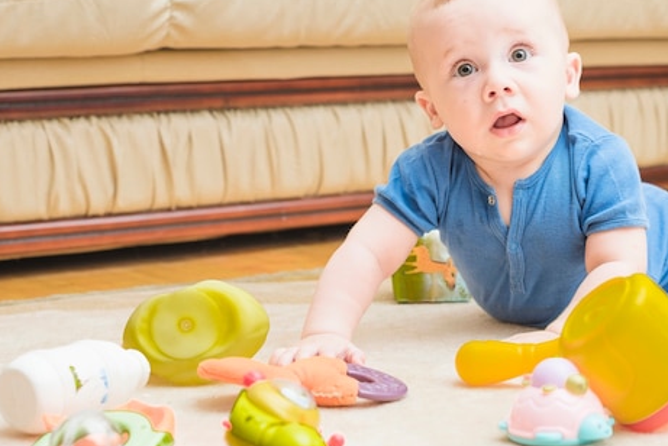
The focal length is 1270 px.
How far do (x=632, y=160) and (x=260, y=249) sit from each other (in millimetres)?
811

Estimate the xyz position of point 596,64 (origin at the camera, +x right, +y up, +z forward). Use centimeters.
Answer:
(45, 27, 216)

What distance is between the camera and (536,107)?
3.78 ft

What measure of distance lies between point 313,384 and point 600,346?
0.22 meters

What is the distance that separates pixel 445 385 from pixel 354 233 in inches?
9.6

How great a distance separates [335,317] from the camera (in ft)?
3.82

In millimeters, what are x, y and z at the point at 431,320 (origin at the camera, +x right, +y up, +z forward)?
(104, -105, 1359)

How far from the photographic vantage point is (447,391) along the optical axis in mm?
1031

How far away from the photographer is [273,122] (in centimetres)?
186

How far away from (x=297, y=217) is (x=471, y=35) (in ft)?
2.65

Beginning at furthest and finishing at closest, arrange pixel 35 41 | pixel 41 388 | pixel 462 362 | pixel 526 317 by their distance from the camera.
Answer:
pixel 35 41
pixel 526 317
pixel 462 362
pixel 41 388

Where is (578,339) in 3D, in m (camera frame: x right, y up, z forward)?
(0.18, -0.08, 0.90)

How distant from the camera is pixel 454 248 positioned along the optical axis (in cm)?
129

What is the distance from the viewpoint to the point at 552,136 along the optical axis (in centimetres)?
121

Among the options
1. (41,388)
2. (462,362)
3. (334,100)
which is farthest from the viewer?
(334,100)

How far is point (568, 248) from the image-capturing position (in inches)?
48.1

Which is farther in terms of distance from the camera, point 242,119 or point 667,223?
point 242,119

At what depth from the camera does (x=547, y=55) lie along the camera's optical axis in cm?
115

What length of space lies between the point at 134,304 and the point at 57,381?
58 cm

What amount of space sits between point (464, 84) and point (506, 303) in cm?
26

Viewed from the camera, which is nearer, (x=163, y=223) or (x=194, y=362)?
(x=194, y=362)

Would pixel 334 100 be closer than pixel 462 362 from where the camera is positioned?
No

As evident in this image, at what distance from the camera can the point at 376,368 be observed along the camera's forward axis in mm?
1123
